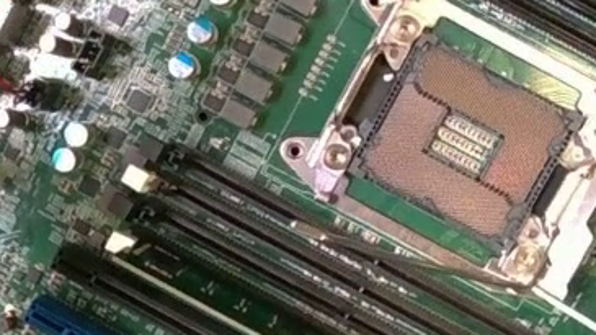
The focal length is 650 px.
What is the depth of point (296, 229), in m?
0.21
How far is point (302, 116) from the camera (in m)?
0.21
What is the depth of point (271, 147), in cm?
21.5
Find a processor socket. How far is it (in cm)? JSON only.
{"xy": [467, 144], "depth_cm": 21.1}
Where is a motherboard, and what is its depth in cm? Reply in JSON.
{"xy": [511, 183], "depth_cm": 21.0}
